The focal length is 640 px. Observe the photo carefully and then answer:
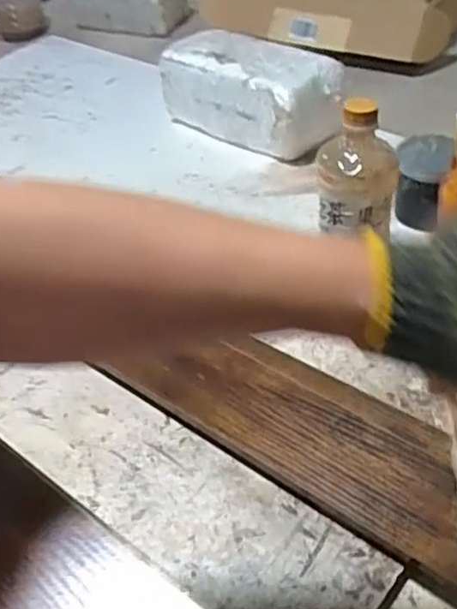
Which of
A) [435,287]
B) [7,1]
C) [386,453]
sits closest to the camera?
[435,287]

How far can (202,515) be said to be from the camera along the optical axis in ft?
1.65

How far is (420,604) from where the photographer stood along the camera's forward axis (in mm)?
433

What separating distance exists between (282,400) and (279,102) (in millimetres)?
429

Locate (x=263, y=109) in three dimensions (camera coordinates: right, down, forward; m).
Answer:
(0.049, -0.243, 0.873)

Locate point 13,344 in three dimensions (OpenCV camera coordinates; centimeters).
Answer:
(-9.0, 1.9, 28.4)

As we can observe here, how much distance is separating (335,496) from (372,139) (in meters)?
0.30

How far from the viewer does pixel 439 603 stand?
16.92 inches

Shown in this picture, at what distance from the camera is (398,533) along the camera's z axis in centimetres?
43.8

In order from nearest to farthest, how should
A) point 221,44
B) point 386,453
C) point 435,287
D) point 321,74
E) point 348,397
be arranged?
1. point 435,287
2. point 386,453
3. point 348,397
4. point 321,74
5. point 221,44

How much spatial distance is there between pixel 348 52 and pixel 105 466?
0.83 meters

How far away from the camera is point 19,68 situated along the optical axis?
1.28m

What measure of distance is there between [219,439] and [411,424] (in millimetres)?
165

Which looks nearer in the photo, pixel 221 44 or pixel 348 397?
pixel 348 397

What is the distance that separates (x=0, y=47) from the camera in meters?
1.44

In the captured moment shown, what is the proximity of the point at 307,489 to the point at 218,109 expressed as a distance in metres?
0.62

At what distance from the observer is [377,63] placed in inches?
42.79

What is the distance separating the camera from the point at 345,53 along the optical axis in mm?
1105

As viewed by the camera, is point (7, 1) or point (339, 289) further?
point (7, 1)

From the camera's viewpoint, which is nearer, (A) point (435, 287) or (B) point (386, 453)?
(A) point (435, 287)

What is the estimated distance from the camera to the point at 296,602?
1.423 ft

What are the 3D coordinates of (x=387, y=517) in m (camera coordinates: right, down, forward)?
(0.117, 0.158, 0.449)

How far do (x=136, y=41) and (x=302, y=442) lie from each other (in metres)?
1.05
